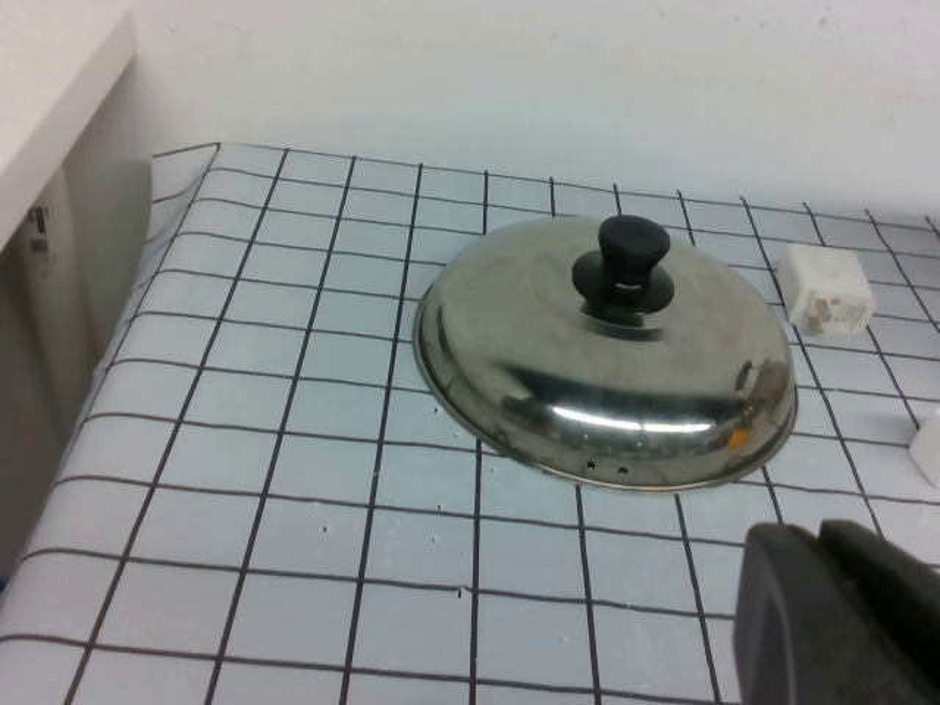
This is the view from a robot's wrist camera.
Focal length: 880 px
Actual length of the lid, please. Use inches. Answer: Roughly 8.4 in
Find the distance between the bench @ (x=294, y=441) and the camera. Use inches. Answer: Roughly 17.3 in
